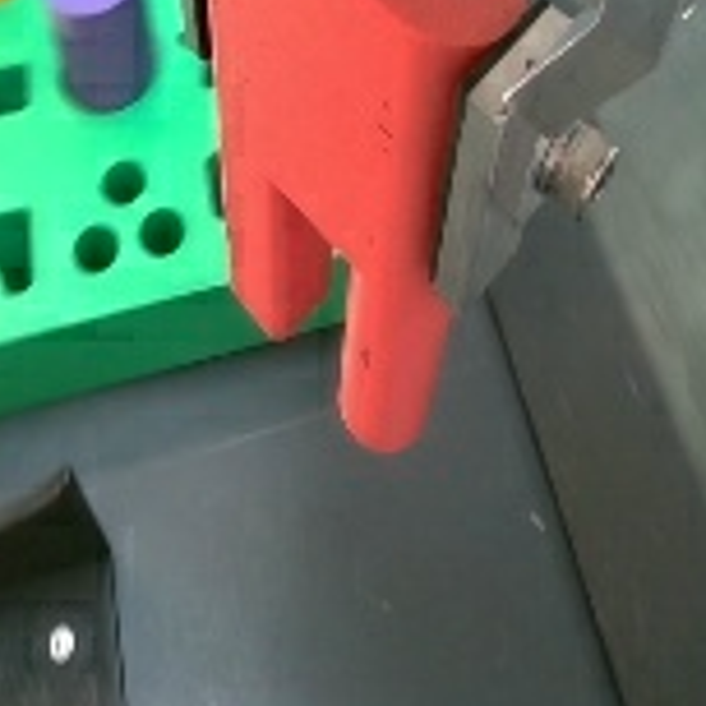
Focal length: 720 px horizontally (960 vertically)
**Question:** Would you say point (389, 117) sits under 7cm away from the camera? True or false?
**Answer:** False.

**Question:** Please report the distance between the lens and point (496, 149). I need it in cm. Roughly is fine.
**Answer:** 10cm.

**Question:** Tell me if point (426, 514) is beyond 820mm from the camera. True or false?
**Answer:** False.

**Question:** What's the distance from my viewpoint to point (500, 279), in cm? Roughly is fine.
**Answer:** 38cm.

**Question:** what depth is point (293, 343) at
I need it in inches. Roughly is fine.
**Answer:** 15in.

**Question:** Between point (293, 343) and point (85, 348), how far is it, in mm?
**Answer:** 105mm.

